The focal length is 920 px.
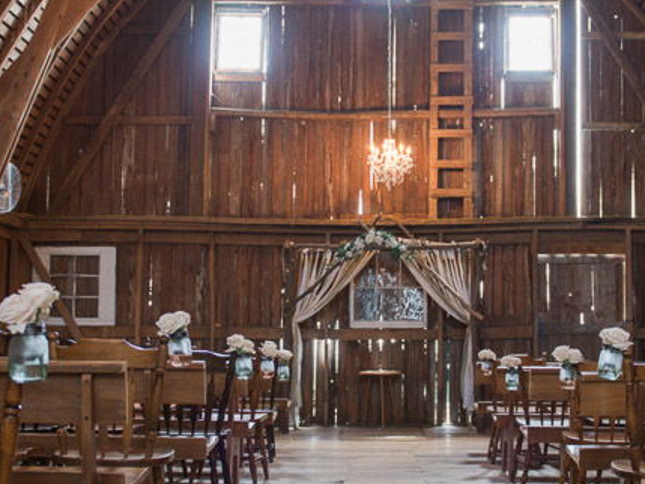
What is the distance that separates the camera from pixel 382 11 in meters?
13.8

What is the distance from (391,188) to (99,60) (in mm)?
4620

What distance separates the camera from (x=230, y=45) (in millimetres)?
13965

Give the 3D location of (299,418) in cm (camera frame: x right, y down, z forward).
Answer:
(-31, 246, 1288)

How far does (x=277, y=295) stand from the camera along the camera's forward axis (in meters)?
13.2

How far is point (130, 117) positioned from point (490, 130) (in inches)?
207

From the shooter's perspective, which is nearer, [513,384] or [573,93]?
[513,384]

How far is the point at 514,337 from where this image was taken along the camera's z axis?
12738 millimetres

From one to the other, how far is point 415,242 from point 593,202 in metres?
2.65

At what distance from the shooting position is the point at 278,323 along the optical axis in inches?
516

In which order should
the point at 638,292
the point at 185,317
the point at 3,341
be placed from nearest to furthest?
the point at 3,341, the point at 185,317, the point at 638,292

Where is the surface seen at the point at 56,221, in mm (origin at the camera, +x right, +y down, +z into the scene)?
(-3729, -284, 13210)

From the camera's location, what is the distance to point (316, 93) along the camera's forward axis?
13700 millimetres

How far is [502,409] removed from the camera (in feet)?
29.5

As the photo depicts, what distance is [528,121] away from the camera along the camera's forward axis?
43.9 ft

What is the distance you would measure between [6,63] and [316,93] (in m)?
4.42

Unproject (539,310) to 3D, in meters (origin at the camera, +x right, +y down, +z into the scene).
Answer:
(3.03, 0.96, 12.73)

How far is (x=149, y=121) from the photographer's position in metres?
13.6

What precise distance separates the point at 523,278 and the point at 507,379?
18.0ft

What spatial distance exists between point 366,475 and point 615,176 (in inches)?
279

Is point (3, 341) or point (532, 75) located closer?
point (3, 341)

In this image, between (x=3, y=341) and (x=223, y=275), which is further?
(x=223, y=275)

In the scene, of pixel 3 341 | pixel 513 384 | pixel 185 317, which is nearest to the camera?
pixel 3 341
